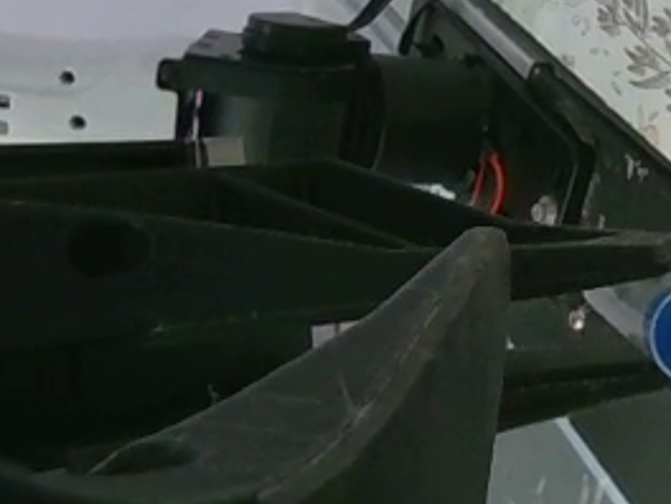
Which sits closer to the camera, pixel (260, 245) or pixel (100, 87), in this frame?
Pretty sure it's pixel (260, 245).

pixel (565, 49) or pixel (517, 385) nearer to camera
Pixel (517, 385) sits closer.

Calculate the distance from pixel (189, 197) to pixel (100, 87). Give it in cm.
Roughly 30 centimeters in a straight line.

Q: distance between pixel (517, 385) and pixel (268, 243) (cm)?
About 4 centimeters.

Estimate how far from the lens pixel (611, 385) is. Give it in cm.
16 centimeters from the camera.

How far back from the lens is pixel (189, 197) (cm)?
Maybe 19 centimeters.

Depth to pixel (268, 243), please. Give it in cm.
The camera is 16 centimeters from pixel (268, 243).

